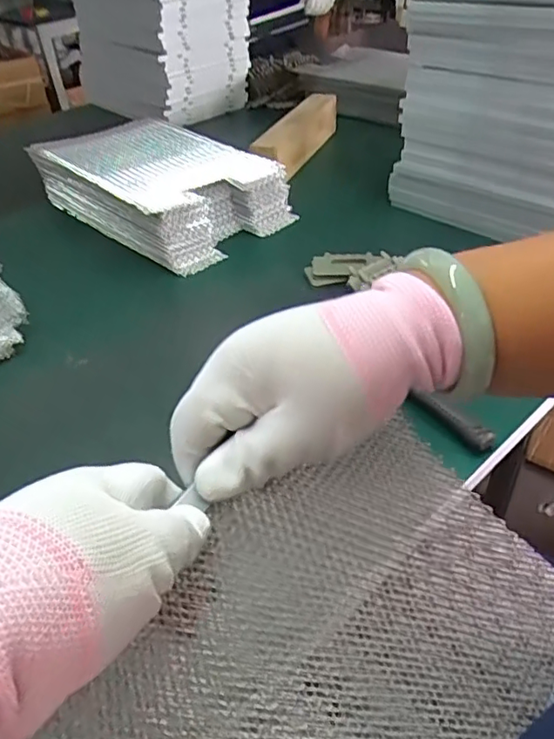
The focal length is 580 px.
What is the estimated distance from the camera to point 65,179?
0.805 meters

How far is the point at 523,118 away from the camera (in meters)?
0.646

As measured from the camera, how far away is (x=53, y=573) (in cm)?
15.8

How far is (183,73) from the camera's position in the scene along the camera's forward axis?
106.7cm

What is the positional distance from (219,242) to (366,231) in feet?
0.778

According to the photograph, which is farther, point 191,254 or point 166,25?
point 166,25

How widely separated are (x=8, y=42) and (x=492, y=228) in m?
2.047

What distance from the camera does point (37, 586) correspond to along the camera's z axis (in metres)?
0.154

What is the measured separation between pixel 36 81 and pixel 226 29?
4.376ft

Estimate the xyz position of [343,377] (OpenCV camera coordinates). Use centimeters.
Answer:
(2.6, 0.3, 23.1)

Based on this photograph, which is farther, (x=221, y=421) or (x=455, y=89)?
(x=455, y=89)

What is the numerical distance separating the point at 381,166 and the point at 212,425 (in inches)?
34.59

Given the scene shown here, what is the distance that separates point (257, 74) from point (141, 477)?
1.153m

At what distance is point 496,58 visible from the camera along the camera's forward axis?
65.0cm

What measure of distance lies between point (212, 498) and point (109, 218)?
2.027 ft

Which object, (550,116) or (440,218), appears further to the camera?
(440,218)

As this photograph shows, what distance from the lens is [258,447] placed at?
239 millimetres

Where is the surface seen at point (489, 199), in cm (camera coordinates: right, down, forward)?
(26.4, -21.2, 72.3)

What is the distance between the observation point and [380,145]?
104.8 cm

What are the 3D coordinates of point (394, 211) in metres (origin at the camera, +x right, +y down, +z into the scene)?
(0.169, -0.228, 0.838)

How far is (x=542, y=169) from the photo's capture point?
25.87 inches

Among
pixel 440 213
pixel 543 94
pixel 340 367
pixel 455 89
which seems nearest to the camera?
pixel 340 367

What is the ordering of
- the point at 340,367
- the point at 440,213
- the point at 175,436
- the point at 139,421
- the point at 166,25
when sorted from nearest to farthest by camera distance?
1. the point at 340,367
2. the point at 175,436
3. the point at 139,421
4. the point at 440,213
5. the point at 166,25
